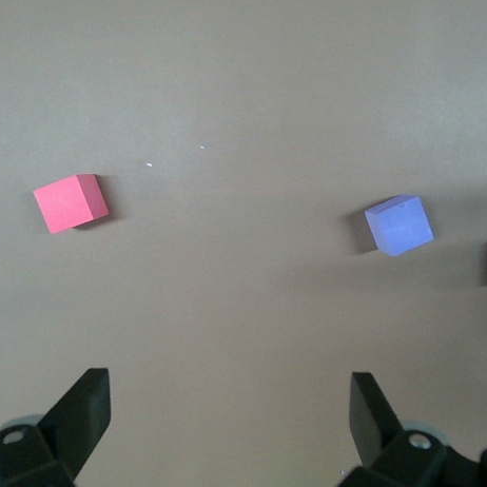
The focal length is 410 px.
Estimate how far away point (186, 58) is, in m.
0.542
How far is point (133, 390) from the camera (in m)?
0.619
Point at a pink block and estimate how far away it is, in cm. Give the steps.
Location: (71, 201)
Edge pixels: (42, 213), (100, 191)
Apparent span = sqrt((100 - 42)**2 + (213 - 191)**2) = 62 px
Physical span ~ 7.8 cm
Distance from the camera = focal length * physical span / apparent span = 410 * 7.8 / 62 = 51.6 cm
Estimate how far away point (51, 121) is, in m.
0.553
